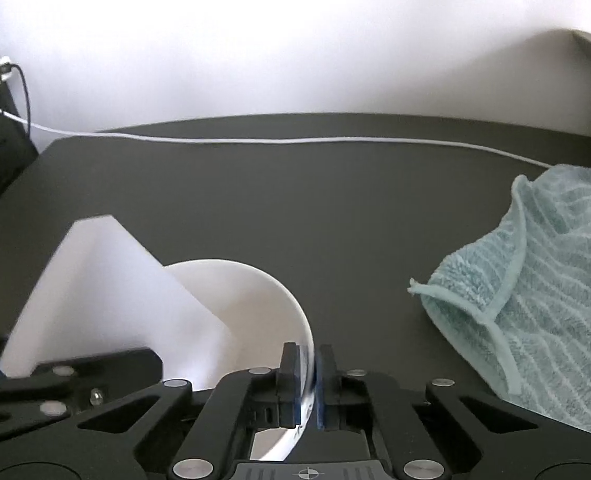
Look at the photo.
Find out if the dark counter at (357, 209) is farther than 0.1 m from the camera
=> Yes.
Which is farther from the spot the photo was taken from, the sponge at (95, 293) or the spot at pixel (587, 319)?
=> My answer is the spot at pixel (587, 319).
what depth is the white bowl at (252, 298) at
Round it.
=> The white bowl at (252, 298) sits about 0.17 m away.
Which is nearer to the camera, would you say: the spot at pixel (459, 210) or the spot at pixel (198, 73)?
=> It looks like the spot at pixel (459, 210) is nearer.
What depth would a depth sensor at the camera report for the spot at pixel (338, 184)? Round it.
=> 0.33 m, roughly.
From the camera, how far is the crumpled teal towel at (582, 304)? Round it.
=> Around 0.19 m.
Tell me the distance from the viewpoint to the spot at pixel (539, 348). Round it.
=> Close to 0.18 m.
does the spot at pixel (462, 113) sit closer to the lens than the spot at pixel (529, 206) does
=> No.
